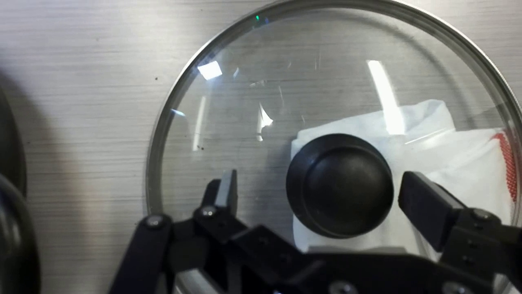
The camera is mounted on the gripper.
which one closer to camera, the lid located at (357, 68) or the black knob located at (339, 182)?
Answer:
the black knob
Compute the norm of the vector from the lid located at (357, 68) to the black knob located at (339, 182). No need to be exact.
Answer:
approximately 10 centimeters
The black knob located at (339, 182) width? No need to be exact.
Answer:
approximately 6 centimeters
